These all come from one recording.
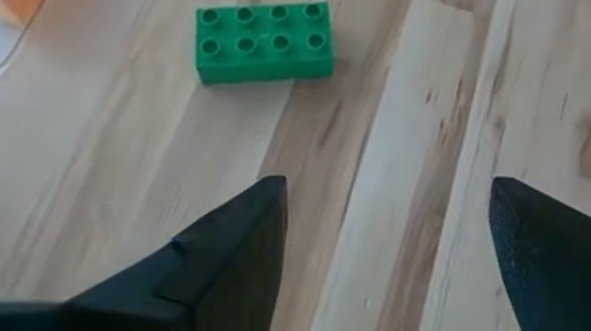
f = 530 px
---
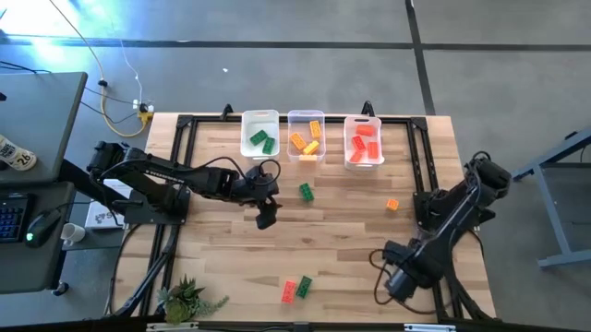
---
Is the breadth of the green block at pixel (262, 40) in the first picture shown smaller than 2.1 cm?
no
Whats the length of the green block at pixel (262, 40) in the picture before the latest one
around 6.5 cm
